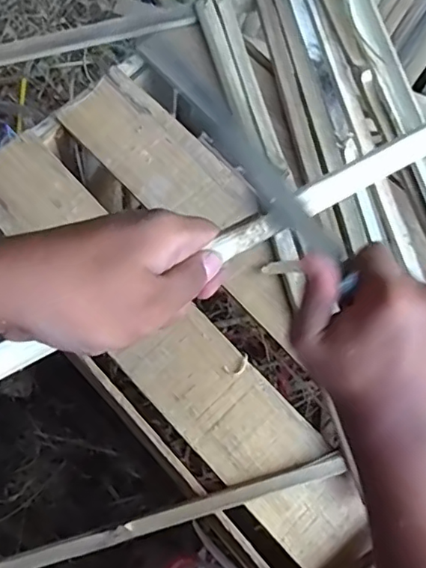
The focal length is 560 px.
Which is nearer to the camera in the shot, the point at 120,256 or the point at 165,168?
the point at 120,256

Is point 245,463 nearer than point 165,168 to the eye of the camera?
Yes

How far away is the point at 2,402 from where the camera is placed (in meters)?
0.762

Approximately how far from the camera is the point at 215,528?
792mm

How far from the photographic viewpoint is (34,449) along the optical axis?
0.759 m

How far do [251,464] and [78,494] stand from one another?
0.391 metres

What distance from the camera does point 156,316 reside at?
0.906ft

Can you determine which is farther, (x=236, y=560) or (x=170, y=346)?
(x=236, y=560)

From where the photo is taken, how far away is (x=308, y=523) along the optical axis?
0.487 meters

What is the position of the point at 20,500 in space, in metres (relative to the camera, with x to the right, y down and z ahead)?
(-0.250, 0.279, 0.702)

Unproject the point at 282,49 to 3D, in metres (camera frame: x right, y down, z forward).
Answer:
(0.071, -0.254, 0.621)

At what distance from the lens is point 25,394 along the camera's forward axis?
2.534ft

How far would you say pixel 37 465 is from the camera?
2.419 feet

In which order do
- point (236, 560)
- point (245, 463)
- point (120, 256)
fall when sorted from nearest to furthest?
1. point (120, 256)
2. point (245, 463)
3. point (236, 560)

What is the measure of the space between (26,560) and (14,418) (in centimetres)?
35.5

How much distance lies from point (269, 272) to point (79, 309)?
30.8 cm

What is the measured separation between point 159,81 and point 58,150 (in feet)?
0.445

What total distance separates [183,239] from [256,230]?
2.06 inches

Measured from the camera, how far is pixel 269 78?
0.610 meters

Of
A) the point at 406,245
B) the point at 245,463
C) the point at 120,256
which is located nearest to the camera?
the point at 120,256

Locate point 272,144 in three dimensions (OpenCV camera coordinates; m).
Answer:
(0.057, -0.140, 0.577)

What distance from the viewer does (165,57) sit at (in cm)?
62.1

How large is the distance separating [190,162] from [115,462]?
44.8 cm
